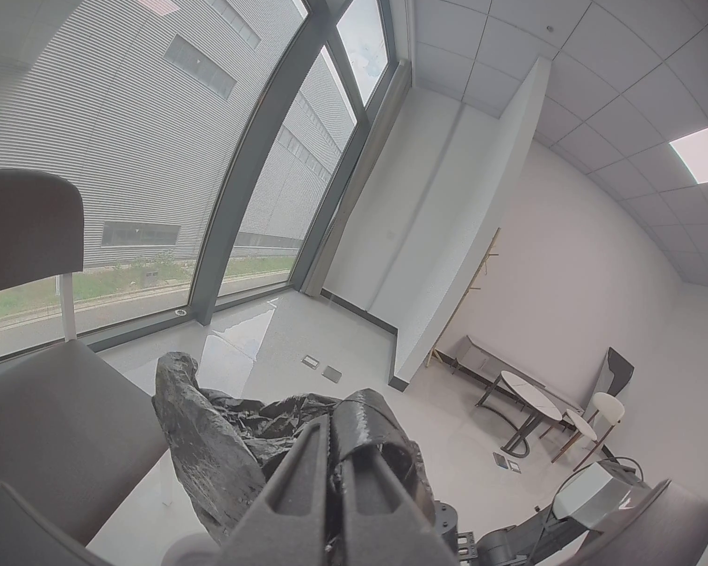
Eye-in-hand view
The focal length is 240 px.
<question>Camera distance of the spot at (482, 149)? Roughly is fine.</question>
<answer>251 cm</answer>
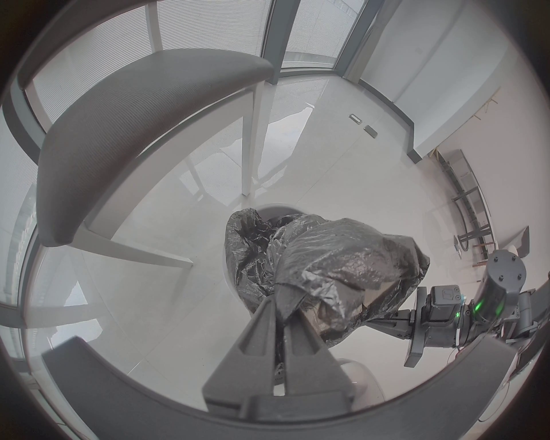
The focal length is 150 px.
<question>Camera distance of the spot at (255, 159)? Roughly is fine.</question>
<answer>63 cm</answer>
